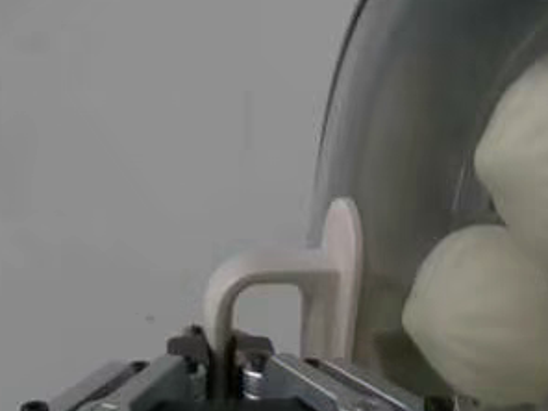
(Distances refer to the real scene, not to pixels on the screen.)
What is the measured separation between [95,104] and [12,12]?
9.6 centimetres

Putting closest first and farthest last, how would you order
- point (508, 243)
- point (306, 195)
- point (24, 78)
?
1. point (508, 243)
2. point (24, 78)
3. point (306, 195)

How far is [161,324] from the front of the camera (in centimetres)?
49.9

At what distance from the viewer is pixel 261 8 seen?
48.0cm

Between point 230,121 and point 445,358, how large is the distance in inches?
10.60

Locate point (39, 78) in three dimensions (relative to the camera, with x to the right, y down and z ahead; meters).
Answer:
(-0.184, -0.100, 0.456)

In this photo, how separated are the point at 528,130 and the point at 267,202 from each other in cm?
30.8

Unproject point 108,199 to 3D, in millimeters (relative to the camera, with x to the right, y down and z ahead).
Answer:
(-134, -5, 477)

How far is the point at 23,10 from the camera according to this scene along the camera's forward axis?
17.65 inches

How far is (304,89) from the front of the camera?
0.49 m

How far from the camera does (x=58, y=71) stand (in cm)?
45.8

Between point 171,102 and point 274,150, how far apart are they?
0.301 ft

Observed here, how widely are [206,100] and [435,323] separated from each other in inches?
10.83

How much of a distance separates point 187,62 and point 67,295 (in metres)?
0.21

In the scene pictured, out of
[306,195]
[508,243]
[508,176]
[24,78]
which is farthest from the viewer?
[306,195]

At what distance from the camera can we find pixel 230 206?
0.50 m

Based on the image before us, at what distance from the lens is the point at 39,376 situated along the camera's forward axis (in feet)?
1.59

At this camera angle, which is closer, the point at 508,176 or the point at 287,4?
the point at 508,176

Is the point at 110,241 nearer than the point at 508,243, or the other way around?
the point at 508,243

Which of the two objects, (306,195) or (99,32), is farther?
(306,195)

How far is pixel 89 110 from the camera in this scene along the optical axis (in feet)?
1.53

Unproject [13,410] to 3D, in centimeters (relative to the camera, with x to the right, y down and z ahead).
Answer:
(-21.8, 17.2, 48.5)

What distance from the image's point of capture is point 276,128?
1.623ft
